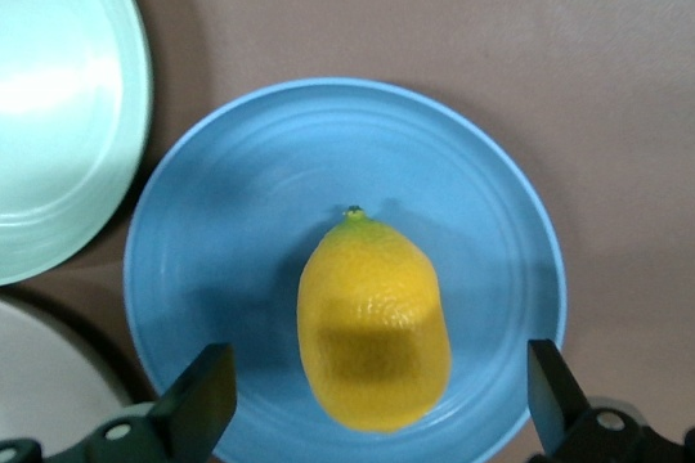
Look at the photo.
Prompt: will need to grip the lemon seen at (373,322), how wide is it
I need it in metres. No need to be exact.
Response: 0.06 m

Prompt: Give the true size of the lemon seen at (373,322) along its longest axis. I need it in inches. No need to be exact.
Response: 3 in

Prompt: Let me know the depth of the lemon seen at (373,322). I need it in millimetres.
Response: 176 mm

